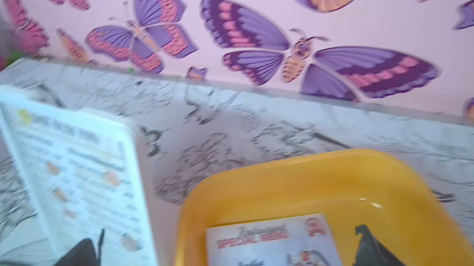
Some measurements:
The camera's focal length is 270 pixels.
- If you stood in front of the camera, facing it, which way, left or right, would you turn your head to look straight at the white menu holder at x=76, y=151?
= right
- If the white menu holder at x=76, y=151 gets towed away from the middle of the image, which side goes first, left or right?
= left
